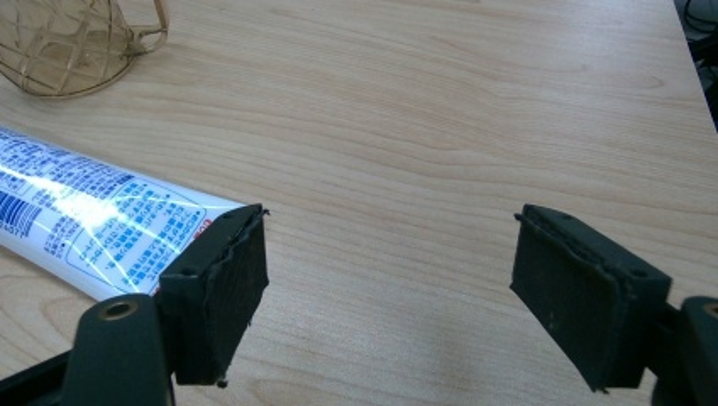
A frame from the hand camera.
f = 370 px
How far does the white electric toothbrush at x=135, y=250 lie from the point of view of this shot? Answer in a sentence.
I don't see any white electric toothbrush in this image.

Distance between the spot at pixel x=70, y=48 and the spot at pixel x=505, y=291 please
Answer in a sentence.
My estimate is 24.6 cm.

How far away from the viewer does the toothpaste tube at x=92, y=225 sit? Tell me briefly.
Around 13.4 cm.

